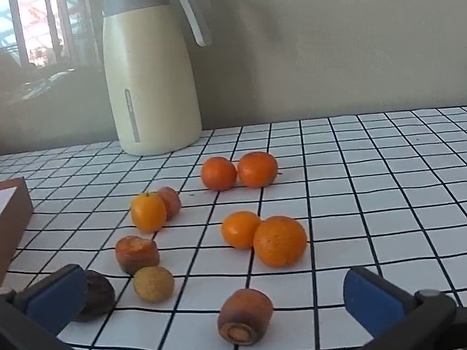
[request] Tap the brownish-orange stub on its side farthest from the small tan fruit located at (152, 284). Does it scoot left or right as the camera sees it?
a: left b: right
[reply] a
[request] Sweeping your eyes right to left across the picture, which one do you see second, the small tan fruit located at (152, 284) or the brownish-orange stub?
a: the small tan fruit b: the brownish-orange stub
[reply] a
